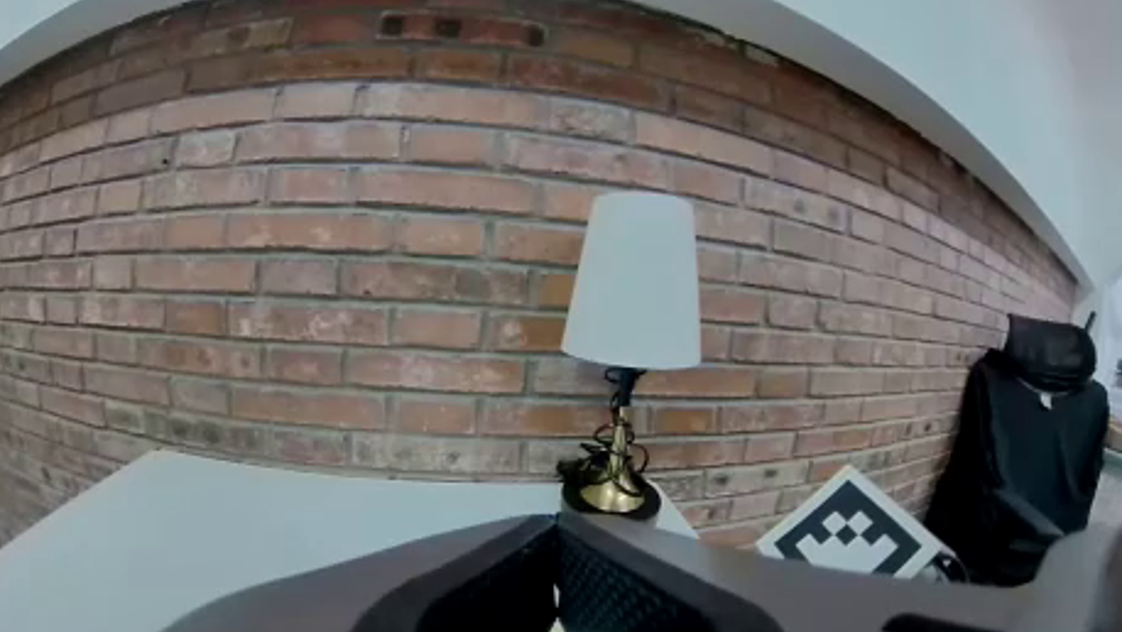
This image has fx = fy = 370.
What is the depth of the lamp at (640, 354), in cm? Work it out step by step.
Real size: about 14.2 cm
Opposite edges: (562, 345), (698, 362)
Apparent size = sqrt((698 - 562)^2 + (362 - 345)^2) = 137 px
Depth = focal length * real size / apparent size = 370 * 14.2 / 137 = 38.4 cm
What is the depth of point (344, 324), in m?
0.429
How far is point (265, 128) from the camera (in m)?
0.365
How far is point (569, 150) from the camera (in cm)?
44.4
